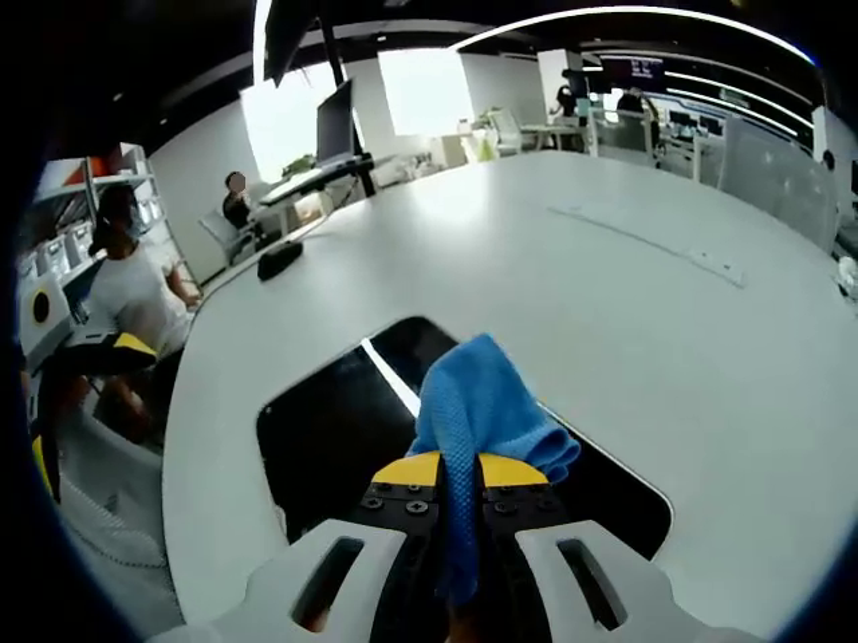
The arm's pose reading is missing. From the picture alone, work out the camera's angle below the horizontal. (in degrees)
38
